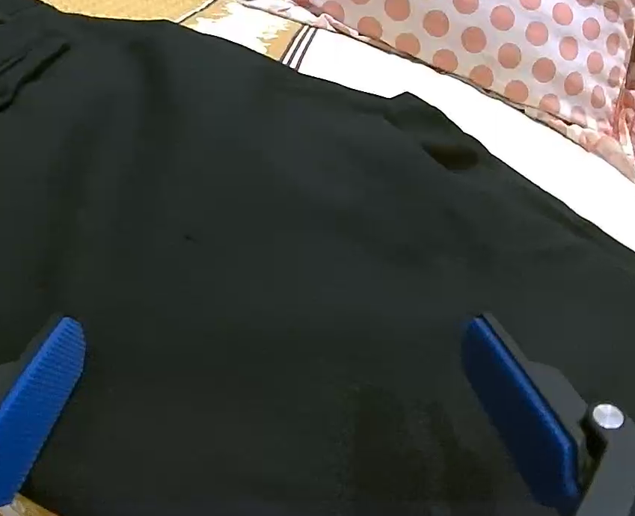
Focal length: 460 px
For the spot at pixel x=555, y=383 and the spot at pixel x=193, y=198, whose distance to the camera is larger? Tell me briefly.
The spot at pixel x=193, y=198, I'd say.
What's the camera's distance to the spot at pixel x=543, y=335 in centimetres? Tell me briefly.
That's 17.0 cm.
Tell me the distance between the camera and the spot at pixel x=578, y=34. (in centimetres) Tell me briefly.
About 41.6 cm.
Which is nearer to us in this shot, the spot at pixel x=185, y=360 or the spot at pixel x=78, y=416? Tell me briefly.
The spot at pixel x=78, y=416 is the nearer one.
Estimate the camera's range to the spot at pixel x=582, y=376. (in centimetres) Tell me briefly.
Close to 16.0 cm.
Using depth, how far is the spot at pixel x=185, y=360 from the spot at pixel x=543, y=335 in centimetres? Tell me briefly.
About 13.7 cm, straight-line.
